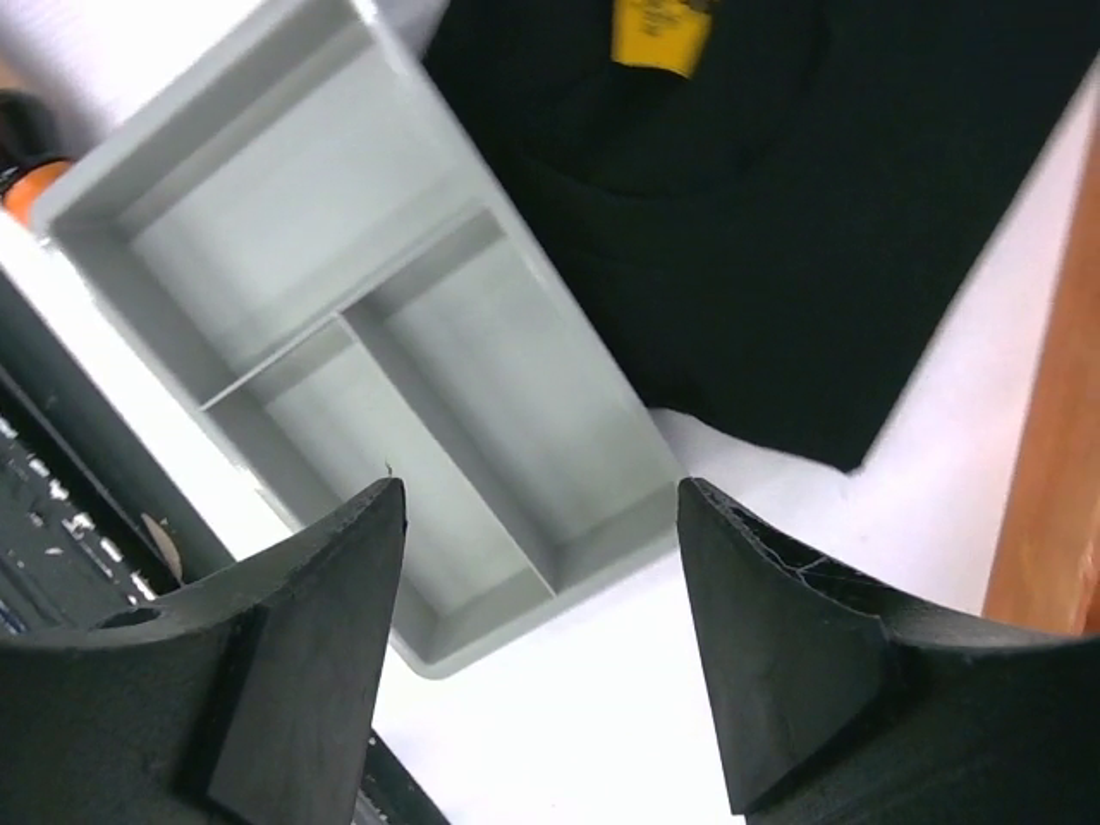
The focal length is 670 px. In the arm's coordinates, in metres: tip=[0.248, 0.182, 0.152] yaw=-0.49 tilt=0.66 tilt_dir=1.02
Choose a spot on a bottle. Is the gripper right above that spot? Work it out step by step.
Bottle: pixel (31, 155)
Spot straight below the gripper: (528, 381)
Gap right in the picture: about -0.175 m
Gap up in the picture: about 0.086 m
Picture right, in the arm's axes = (cos(yaw), sin(yaw)) = (cos(-0.49), sin(-0.49)) = (0.882, -0.471)
Picture up, in the arm's axes = (-sin(yaw), cos(yaw)) = (0.471, 0.882)
Move = gap right * picture right + gap up * picture up = -0.175 * (0.882, -0.471) + 0.086 * (0.471, 0.882) = (-0.114, 0.158) m
Goal = tip + move = (0.248, 0.182) + (-0.114, 0.158) = (0.134, 0.340) m
Length of the move = sqrt((-0.114)^2 + 0.158^2) = 0.195 m
Lined up (within 0.02 m)? 0.195 >= 0.02, so no
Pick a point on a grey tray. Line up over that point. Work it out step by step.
Grey tray: pixel (296, 236)
Spot straight below the gripper: (528, 381)
Gap right in the picture: about -0.091 m
Gap up in the picture: about 0.059 m
Picture right, in the arm's axes = (cos(yaw), sin(yaw)) = (cos(-0.49), sin(-0.49)) = (0.882, -0.471)
Picture up, in the arm's axes = (-sin(yaw), cos(yaw)) = (0.471, 0.882)
Move = gap right * picture right + gap up * picture up = -0.091 * (0.882, -0.471) + 0.059 * (0.471, 0.882) = (-0.052, 0.095) m
Goal = tip + move = (0.248, 0.182) + (-0.052, 0.095) = (0.196, 0.277) m
Length of the move = sqrt((-0.052)^2 + 0.095^2) = 0.108 m
Already lined up (within 0.02 m)? 0.108 >= 0.02, so no
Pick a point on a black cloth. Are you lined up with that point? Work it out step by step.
Black cloth: pixel (765, 224)
Spot straight below the gripper: (528, 381)
Gap right in the picture: about 0.084 m
Gap up in the picture: about 0.062 m
Picture right, in the arm's axes = (cos(yaw), sin(yaw)) = (cos(-0.49), sin(-0.49)) = (0.882, -0.471)
Picture up, in the arm's axes = (-sin(yaw), cos(yaw)) = (0.471, 0.882)
Move = gap right * picture right + gap up * picture up = 0.084 * (0.882, -0.471) + 0.062 * (0.471, 0.882) = (0.103, 0.015) m
Goal = tip + move = (0.248, 0.182) + (0.103, 0.015) = (0.351, 0.197) m
Length of the move = sqrt(0.103^2 + 0.015^2) = 0.104 m
Lined up (within 0.02 m)? 0.104 >= 0.02, so no
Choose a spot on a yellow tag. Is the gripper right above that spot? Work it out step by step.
Yellow tag: pixel (655, 33)
Spot straight below the gripper: (528, 381)
Gap right in the picture: about 0.042 m
Gap up in the picture: about 0.122 m
Picture right, in the arm's axes = (cos(yaw), sin(yaw)) = (cos(-0.49), sin(-0.49)) = (0.882, -0.471)
Picture up, in the arm's axes = (-sin(yaw), cos(yaw)) = (0.471, 0.882)
Move = gap right * picture right + gap up * picture up = 0.042 * (0.882, -0.471) + 0.122 * (0.471, 0.882) = (0.095, 0.088) m
Goal = tip + move = (0.248, 0.182) + (0.095, 0.088) = (0.343, 0.270) m
Length of the move = sqrt(0.095^2 + 0.088^2) = 0.129 m
Lined up (within 0.02 m)? 0.129 >= 0.02, so no
